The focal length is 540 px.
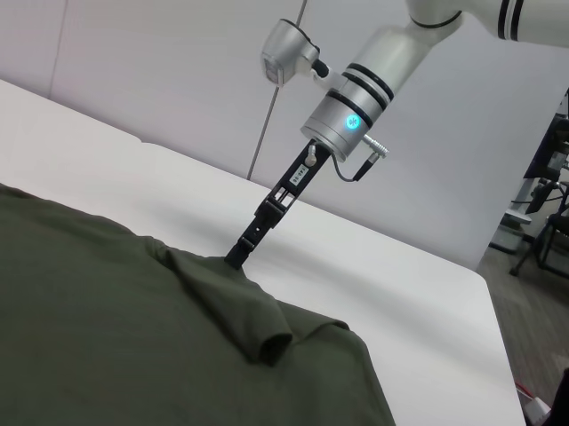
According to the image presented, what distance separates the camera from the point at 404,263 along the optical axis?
76.0 centimetres

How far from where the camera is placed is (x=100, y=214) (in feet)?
1.936

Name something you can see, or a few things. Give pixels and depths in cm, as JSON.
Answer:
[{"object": "shirt", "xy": [108, 329], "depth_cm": 40.7}, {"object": "pale wall", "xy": [161, 80], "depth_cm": 87.6}]

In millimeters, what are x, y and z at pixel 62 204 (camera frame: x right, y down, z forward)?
(-221, -12, 559)

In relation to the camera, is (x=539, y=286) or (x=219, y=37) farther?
(x=539, y=286)

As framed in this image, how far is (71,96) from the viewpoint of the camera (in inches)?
36.23

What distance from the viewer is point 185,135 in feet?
2.937

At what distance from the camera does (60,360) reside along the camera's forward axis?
36.2 centimetres

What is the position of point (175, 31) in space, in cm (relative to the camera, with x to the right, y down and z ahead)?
(-16.0, -28.8, 84.6)

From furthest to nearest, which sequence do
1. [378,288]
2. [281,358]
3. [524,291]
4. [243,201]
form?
[524,291] → [243,201] → [378,288] → [281,358]

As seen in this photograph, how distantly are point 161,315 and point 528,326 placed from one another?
254.3 cm

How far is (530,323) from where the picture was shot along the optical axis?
2630mm

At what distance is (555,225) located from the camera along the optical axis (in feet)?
10.928

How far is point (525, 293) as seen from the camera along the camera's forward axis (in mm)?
3024

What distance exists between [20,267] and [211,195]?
1.125 ft

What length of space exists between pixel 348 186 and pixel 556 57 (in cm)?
33.3

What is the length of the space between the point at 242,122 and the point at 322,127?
0.382m

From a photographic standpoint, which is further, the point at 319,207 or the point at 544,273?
the point at 544,273
